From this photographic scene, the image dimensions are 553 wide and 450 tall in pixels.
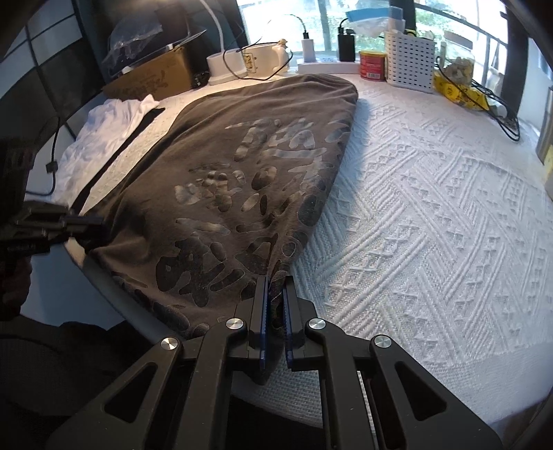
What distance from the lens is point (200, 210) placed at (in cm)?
16.3

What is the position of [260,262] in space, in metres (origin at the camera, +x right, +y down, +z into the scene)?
(-0.009, 0.022, 0.134)

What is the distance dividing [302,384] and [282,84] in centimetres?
34.3

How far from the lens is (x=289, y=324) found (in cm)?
7.8

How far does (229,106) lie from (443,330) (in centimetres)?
30.8

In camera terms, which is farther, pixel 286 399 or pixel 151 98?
pixel 151 98

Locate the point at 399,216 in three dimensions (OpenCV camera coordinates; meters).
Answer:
(0.096, -0.008, 0.144)

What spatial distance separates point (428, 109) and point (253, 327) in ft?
1.22

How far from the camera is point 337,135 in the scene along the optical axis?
0.18 meters

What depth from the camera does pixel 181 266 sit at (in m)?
0.14

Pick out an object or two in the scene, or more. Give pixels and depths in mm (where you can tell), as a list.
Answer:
- yellow bag (457,93)
- red can (372,65): 294 mm
- T-shirt (242,173): 183 mm
- white basket (410,62)
- table cover (432,225): 132 mm
- cardboard box (152,76): 389 mm

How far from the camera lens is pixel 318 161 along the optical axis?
0.548ft

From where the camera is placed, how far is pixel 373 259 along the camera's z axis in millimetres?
130

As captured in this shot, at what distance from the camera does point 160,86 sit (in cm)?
41.9

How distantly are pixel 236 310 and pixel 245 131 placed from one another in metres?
0.19

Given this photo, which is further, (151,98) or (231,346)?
(151,98)

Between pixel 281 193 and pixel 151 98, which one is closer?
pixel 281 193

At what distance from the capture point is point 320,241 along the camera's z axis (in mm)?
146
